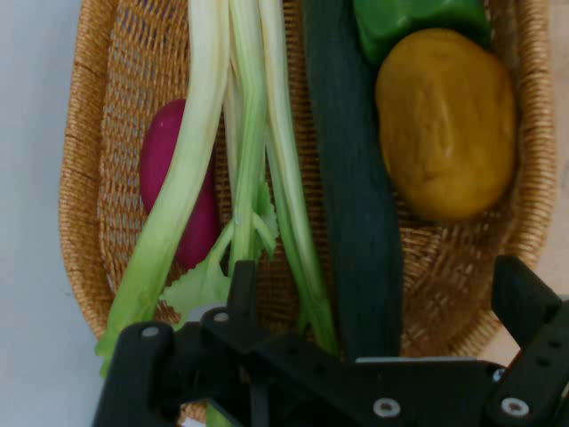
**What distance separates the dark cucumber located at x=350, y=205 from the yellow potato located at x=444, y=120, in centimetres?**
It's about 5.8 centimetres.

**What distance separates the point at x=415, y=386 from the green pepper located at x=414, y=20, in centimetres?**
It's about 20.7 centimetres.

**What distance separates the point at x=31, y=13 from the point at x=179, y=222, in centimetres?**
It's about 31.9 centimetres.

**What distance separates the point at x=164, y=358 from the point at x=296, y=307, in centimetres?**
It's about 20.3 centimetres.

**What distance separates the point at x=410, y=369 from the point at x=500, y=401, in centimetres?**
It's about 2.4 centimetres.

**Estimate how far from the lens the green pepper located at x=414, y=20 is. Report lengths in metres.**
0.267 metres from the camera.

